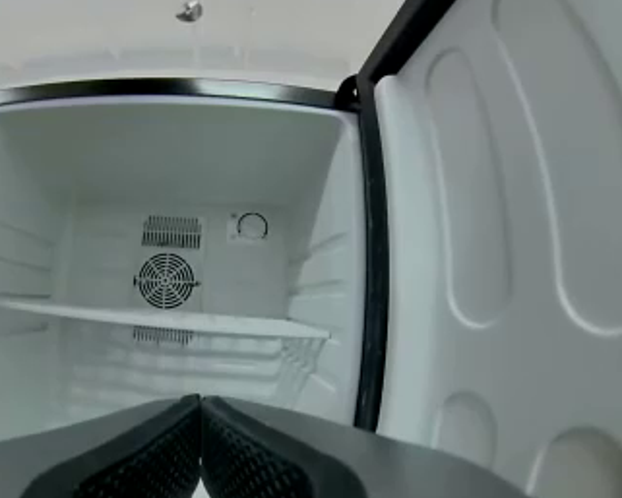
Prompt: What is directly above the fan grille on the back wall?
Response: A set of vent slots

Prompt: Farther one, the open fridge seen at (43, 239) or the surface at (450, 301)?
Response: The open fridge seen at (43, 239).

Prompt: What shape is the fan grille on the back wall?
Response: Round

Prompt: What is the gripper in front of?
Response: An open, empty fridge

